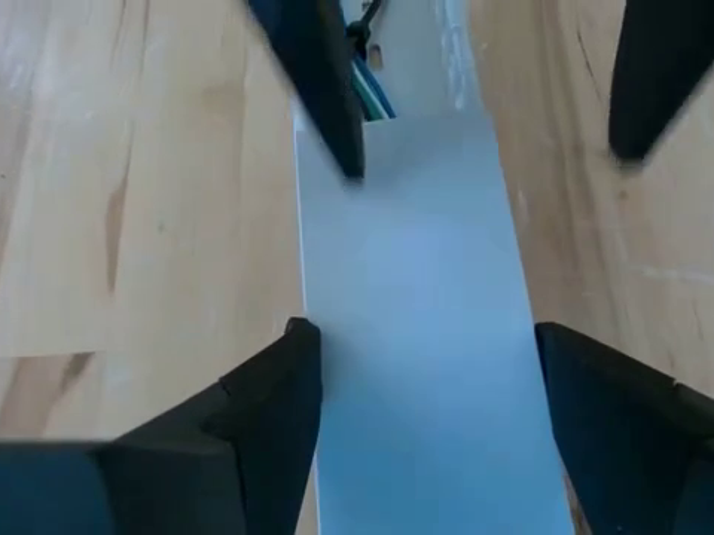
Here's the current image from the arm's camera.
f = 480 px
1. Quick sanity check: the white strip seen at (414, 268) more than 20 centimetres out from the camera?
No.
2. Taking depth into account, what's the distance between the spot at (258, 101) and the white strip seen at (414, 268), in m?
0.113 metres.
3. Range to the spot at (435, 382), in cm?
9.7 centimetres.
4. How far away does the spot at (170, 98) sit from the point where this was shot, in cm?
19.1 centimetres.
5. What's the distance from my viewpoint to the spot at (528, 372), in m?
0.096 metres.
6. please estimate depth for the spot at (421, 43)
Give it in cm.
17.9 centimetres.
